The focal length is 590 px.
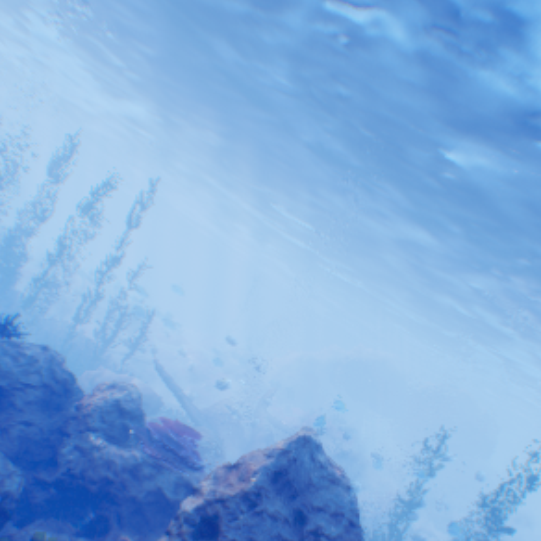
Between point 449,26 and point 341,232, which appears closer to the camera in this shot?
point 449,26

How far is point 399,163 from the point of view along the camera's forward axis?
20.4 metres

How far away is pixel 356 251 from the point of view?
35798 millimetres

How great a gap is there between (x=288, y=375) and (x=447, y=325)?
12.3 meters

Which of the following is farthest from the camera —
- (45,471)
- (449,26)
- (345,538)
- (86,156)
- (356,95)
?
(86,156)

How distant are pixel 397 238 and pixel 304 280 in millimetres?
34556

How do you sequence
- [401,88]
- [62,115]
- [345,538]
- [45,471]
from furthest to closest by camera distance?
1. [62,115]
2. [401,88]
3. [45,471]
4. [345,538]

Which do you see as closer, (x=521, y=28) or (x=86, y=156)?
(x=521, y=28)

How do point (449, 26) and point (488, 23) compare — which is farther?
point (449, 26)

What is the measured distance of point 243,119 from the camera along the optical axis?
1028 inches

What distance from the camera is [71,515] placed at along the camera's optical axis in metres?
9.92

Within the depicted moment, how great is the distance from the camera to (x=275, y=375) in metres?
44.1

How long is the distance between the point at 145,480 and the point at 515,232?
1493cm

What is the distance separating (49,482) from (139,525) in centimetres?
169

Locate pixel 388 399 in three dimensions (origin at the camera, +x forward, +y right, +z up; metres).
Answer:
(46.59, 9.65, -10.58)

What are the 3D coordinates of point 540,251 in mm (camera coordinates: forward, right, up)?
(19650, 9006, 541)

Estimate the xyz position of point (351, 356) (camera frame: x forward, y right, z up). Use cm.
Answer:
(4554, 638, -691)

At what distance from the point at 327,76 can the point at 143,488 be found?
12.8 metres

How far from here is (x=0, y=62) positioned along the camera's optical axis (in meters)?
47.8

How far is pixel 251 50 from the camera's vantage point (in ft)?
64.5

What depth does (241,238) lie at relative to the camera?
2376 inches

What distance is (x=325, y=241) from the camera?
38.7 meters

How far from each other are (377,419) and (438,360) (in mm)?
8871
